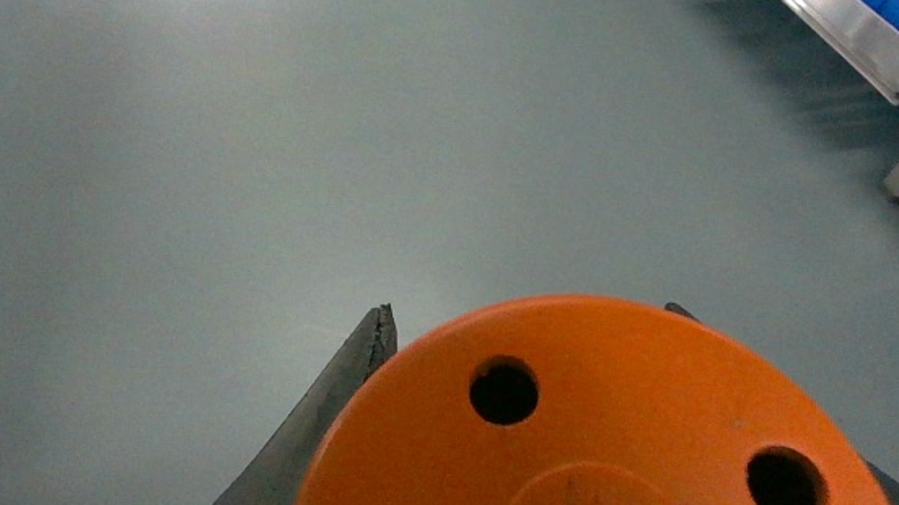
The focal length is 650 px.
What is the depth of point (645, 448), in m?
0.065
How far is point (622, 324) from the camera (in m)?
0.068
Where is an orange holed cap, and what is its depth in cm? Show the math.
Location: (598, 460)
Edge pixels: (321, 446), (849, 446)
Size in the image = 849 − 321 = 528 px
True size ≈ 5.3 cm
Depth = focal length × true size ÷ size in the image = 650 × 5.3 ÷ 528 = 6.5 cm
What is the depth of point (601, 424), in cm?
6.6
